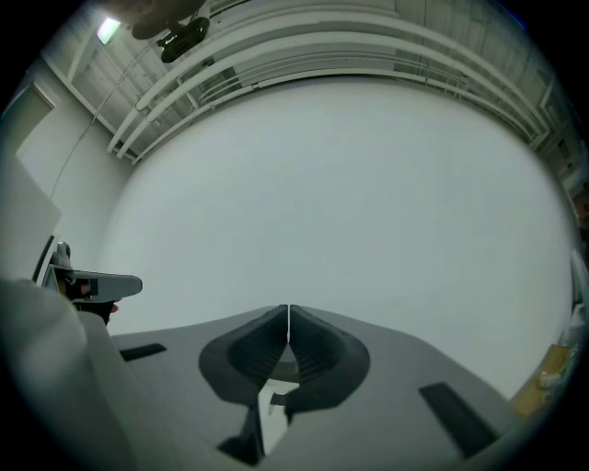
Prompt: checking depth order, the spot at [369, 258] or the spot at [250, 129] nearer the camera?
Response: the spot at [369, 258]

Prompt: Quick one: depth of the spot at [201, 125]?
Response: 81.6 cm

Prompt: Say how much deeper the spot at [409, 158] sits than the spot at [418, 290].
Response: 10.8 cm

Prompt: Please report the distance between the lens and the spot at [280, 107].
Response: 59.3 cm

